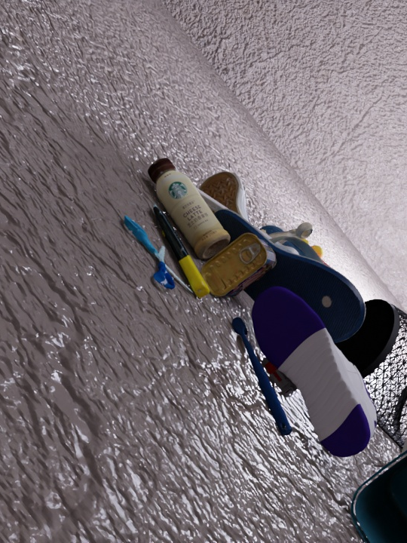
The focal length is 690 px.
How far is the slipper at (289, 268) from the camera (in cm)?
101.8
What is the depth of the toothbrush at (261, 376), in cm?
88.5
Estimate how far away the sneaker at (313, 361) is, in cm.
93.0
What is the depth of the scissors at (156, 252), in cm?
85.3
